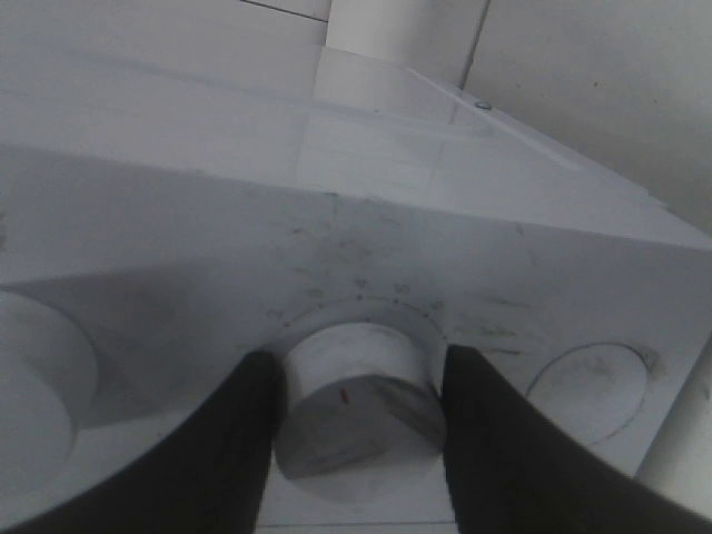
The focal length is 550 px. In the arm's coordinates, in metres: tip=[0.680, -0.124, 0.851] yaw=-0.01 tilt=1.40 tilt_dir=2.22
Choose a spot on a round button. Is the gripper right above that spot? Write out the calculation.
Round button: pixel (590, 384)
Spot straight below the gripper: (356, 388)
Gap right in the picture ≈ -0.008 m (measured in the arm's xy plane; from this camera angle, the point appears right of the landing spot)
Gap up in the picture ≈ 0.009 m
Picture right, in the arm's axes = (cos(yaw), sin(yaw)) = (cos(-0.01), sin(-0.01)) = (1.000, -0.010)
Picture up, in the arm's axes = (-sin(yaw), cos(yaw)) = (0.010, 1.000)
Move = gap right × picture right + gap up × picture up = -0.008 × (1.000, -0.010) + 0.009 × (0.010, 1.000) = (-0.008, 0.009) m
Target = tip + move = (0.680, -0.124) + (-0.008, 0.009) = (0.672, -0.115) m
Distance to move = √((-0.008)² + 0.009²) = 0.012 m
Lined up (within 0.02 m)? 0.012 < 0.02, so yes
